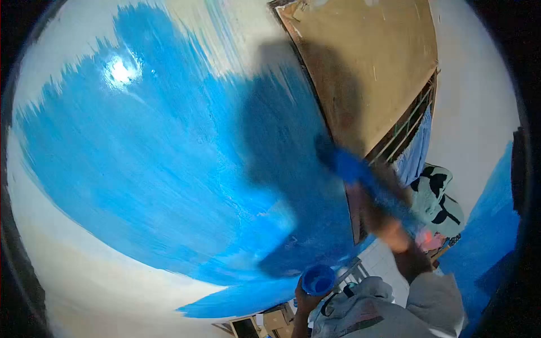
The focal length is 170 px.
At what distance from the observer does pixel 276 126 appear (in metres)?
0.256

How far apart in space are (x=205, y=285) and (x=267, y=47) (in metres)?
0.670

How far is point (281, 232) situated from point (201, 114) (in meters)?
0.384

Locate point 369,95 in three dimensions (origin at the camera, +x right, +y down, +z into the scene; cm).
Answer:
(23.2, -16.2, 29.2)

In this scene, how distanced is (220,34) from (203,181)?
0.690 ft

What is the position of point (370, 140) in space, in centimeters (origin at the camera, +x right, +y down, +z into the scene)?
(28.6, -7.9, 38.0)

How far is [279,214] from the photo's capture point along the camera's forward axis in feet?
1.313

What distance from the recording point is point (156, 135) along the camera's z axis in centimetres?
18.8

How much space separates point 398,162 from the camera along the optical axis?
0.568 meters

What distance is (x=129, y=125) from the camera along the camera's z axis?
163mm

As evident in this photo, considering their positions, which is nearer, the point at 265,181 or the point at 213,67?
the point at 213,67

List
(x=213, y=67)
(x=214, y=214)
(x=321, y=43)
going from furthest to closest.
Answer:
1. (x=214, y=214)
2. (x=321, y=43)
3. (x=213, y=67)

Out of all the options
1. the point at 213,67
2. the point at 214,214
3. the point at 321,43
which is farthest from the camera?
the point at 214,214

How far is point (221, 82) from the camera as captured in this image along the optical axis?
0.611ft

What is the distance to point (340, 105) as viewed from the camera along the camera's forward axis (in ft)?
0.910

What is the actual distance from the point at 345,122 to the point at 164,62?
32.3 centimetres

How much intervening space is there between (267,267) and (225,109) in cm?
60.6

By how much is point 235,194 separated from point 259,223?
4.87 inches

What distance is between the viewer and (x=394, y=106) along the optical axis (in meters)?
0.352

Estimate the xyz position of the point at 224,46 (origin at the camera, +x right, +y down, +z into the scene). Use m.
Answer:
(-0.042, -0.145, 0.161)

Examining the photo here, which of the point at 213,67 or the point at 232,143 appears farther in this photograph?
the point at 232,143

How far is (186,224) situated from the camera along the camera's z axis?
29.2cm
